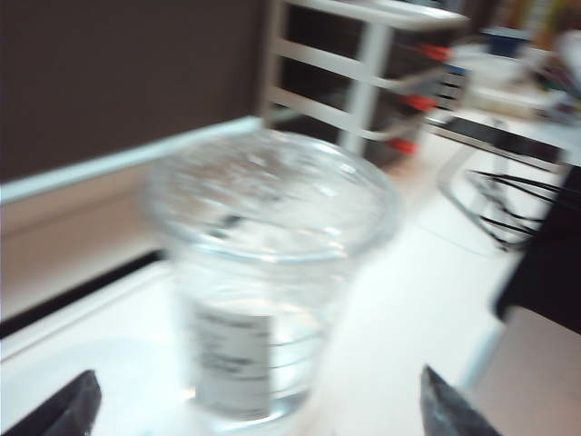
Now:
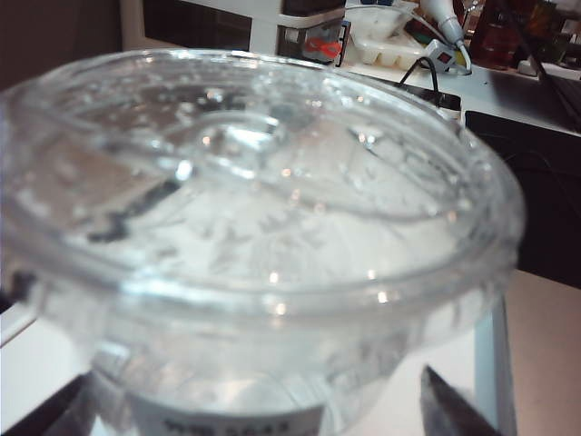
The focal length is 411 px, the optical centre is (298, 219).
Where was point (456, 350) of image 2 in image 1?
[454, 363]
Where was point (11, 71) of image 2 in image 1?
[180, 106]
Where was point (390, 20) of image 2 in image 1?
[511, 71]
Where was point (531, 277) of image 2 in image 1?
[543, 321]
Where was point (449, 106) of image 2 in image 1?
[551, 160]
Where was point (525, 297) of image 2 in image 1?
[526, 334]
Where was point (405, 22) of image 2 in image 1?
[529, 72]
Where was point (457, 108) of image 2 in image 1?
[560, 162]
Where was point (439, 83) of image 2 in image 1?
[555, 134]
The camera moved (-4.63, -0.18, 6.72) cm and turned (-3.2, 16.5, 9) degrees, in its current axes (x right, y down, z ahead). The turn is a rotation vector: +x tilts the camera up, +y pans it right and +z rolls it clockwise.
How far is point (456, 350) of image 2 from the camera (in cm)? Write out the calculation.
Same point in image 1: (454, 363)
Lens distortion: small
With the camera's turn undone = (454, 363) rotated by (3.2, -16.5, -9) degrees = (345, 314)
Shift in x = 345 - 456 = -111 px
Pixels from centre = 345 - 298 = 47 px
Depth = (focal length · move right - pixels from centre · move ahead) / shift = (411 · (-4.63) - 47 · 6.72) / (-111) = (-1902.93 - 315.84) / (-111) = -2218.77 / (-111) = 20.0 cm
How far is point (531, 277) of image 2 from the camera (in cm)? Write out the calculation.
Same point in image 1: (543, 321)
Lens distortion: small
With the camera's turn undone = (543, 321) rotated by (3.2, -16.5, -9) degrees = (411, 261)
Shift in x = 411 - 531 = -120 px
Pixels from centre = 411 - 298 = 113 px
Depth = (focal length · move right - pixels from centre · move ahead) / shift = (411 · (-4.63) - 113 · 6.72) / (-120) = (-1902.93 - 759.36) / (-120) = -2662.29 / (-120) = 22.2 cm
